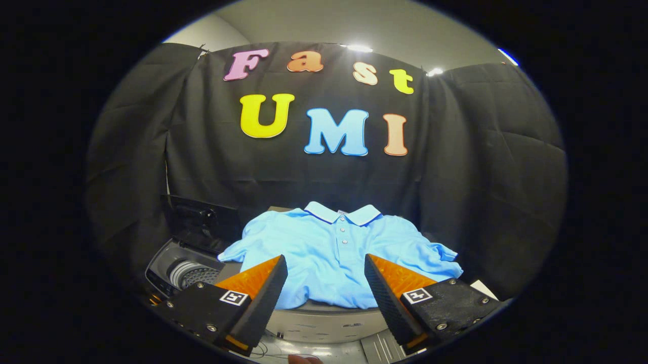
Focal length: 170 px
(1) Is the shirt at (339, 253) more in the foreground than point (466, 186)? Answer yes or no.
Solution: yes
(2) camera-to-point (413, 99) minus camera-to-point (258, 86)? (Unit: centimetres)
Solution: 13.6cm
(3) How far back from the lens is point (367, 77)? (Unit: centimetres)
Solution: 80.6cm
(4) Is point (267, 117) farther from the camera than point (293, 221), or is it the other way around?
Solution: point (267, 117)
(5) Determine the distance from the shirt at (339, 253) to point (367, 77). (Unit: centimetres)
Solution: 112.3cm
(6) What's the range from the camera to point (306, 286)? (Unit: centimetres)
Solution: 17.0cm
